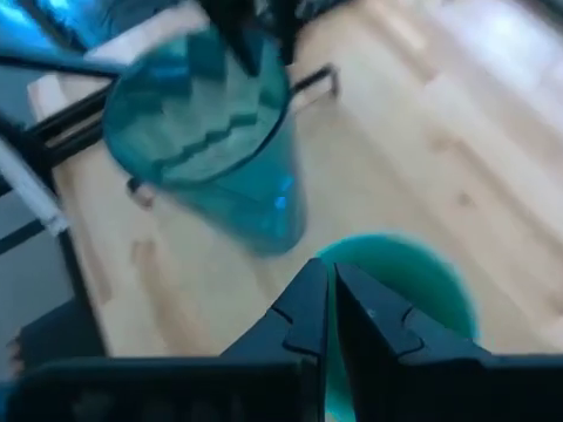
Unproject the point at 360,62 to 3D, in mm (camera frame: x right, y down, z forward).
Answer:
(117, -217, 552)

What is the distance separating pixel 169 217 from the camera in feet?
1.674

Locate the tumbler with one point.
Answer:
[216, 140]

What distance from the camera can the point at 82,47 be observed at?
1.650 m

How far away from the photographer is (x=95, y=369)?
35 mm

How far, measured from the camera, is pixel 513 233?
1.352 feet

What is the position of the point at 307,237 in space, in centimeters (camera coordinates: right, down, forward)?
(3.3, 3.2, 46.1)

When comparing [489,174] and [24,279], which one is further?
[24,279]

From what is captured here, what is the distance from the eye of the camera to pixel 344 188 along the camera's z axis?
477mm

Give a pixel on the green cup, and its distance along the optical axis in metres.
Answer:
[405,281], 0.172 metres

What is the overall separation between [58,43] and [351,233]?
5.200ft

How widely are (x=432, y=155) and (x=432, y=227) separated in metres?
0.098

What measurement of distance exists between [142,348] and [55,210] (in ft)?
0.764

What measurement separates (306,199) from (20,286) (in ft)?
4.919

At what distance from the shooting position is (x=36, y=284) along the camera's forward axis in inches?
59.29

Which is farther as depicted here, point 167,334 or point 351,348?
point 167,334

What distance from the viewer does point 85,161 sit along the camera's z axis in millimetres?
578

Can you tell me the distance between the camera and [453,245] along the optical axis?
0.421 metres
